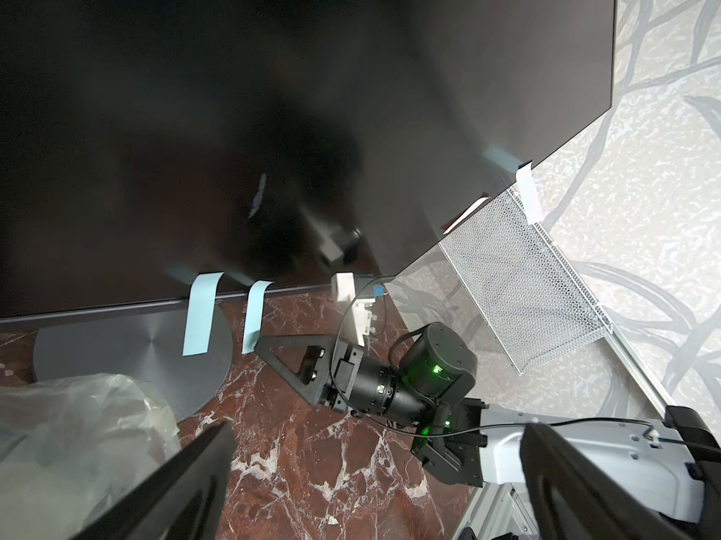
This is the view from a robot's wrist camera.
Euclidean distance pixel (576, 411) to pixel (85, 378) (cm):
79.1
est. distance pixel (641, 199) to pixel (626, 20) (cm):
31.9
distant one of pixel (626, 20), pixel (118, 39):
pixel (626, 20)
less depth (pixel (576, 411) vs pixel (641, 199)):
pixel (641, 199)
